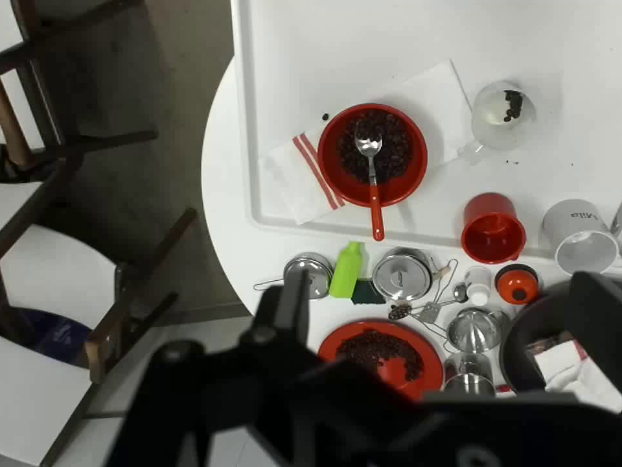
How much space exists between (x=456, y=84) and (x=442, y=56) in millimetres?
44

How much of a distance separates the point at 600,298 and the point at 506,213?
0.584 metres

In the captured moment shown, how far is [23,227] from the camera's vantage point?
1295mm

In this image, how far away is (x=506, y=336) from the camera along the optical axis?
2.692ft

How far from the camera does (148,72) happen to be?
165.4cm

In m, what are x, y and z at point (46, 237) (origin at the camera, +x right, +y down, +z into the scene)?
(-0.813, 0.011, 1.534)

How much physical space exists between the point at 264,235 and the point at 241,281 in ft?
0.430

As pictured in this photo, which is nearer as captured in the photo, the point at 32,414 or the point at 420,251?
the point at 420,251

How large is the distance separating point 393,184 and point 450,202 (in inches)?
4.03

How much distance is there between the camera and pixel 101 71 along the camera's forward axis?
1690 mm

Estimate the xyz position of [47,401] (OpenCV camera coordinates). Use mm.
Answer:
(-871, 560, 1649)

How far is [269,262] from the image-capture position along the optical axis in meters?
0.943

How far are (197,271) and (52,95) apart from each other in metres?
1.054

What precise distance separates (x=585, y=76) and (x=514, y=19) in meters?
0.127

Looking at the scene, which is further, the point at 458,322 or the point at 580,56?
the point at 458,322

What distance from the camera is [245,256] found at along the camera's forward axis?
3.118ft

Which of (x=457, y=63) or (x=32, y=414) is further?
(x=32, y=414)

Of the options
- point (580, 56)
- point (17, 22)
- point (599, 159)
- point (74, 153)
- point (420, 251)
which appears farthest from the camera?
point (74, 153)

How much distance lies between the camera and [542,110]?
2.173ft

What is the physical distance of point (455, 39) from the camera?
0.646 meters

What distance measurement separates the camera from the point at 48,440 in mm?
1609

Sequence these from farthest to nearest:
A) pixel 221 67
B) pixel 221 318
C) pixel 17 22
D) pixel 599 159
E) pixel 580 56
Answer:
pixel 221 318 → pixel 221 67 → pixel 17 22 → pixel 599 159 → pixel 580 56

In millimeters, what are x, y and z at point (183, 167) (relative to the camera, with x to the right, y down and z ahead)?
(-477, -251, 1833)
